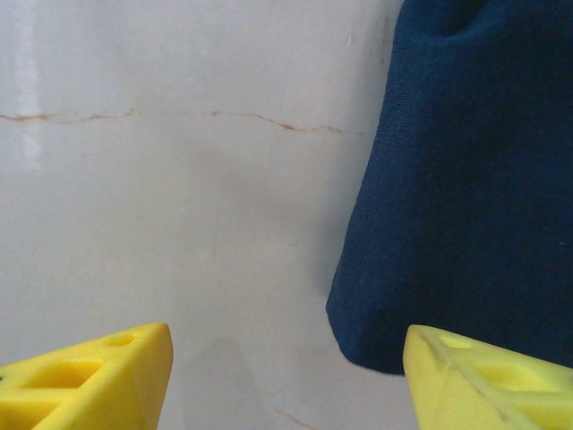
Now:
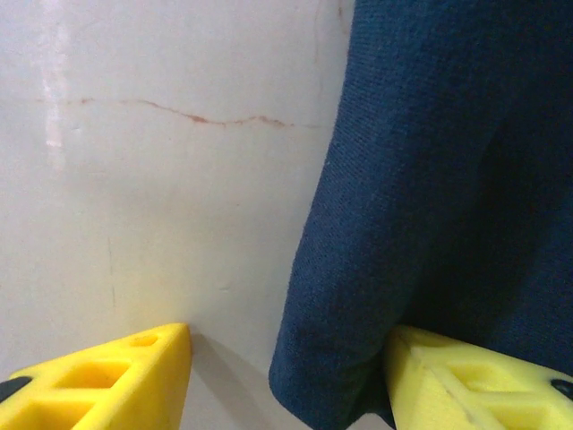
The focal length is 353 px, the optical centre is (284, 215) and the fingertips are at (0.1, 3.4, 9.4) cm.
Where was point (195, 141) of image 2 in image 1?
[284, 144]
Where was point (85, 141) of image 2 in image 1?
[211, 142]
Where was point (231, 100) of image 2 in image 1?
[310, 115]
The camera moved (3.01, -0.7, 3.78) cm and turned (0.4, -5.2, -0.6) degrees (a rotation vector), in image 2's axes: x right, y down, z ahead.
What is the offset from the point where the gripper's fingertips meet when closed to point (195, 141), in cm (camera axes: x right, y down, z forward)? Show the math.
In image 1: (284, 144)
Lens distortion: small
Without the rotation = (284, 144) rotated by (-0.4, 5.2, 0.6) degrees = (317, 146)
Disparity in x = 317 − 195 = 122 px
Pixels from centre = 317 − 284 = 33 px
Depth = (focal length × move right − pixels from centre × move ahead) ÷ disparity = (353 × 3.01 − 33 × 3.78) ÷ 122 = (1062.53 − 124.74) ÷ 122 = 937.79 ÷ 122 = 7.7 cm
Right of the camera = (x − centre x) × depth ÷ focal length = (195 − 284) × 7.7 ÷ 353 = -1.9 cm
Down from the camera = (y − centre y) × depth ÷ focal length = (141 − 215) × 7.7 ÷ 353 = -1.6 cm
From the fingertips = (right, down, depth) − fingertips = (-1.9, -1.6, 7.7) − (0.1, 3.4, 9.4) = (-2.0, -5.0, -1.7) cm
Is that point where the fingertips would close? no
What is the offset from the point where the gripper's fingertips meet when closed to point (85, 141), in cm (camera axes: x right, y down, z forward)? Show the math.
In image 1: (211, 142)
Lens distortion: small
Without the rotation = (211, 142) rotated by (-0.4, 5.2, 0.6) degrees = (245, 145)
Disparity in x = 245 − 85 = 160 px
Pixels from centre = 245 − 284 = -39 px
Depth = (focal length × move right − pixels from centre × move ahead) ÷ disparity = (353 × 3.01 − (-39) × 3.78) ÷ 160 = (1062.53 − (-147.42)) ÷ 160 = 1209.95 ÷ 160 = 7.6 cm
Right of the camera = (x − centre x) × depth ÷ focal length = (85 − 284) × 7.6 ÷ 353 = -4.3 cm
Down from the camera = (y − centre y) × depth ÷ focal length = (141 − 215) × 7.6 ÷ 353 = -1.6 cm
From the fingertips = (right, down, depth) − fingertips = (-4.3, -1.6, 7.6) − (0.1, 3.4, 9.4) = (-4.4, -5.0, -1.8) cm
Is that point where the fingertips would close? no
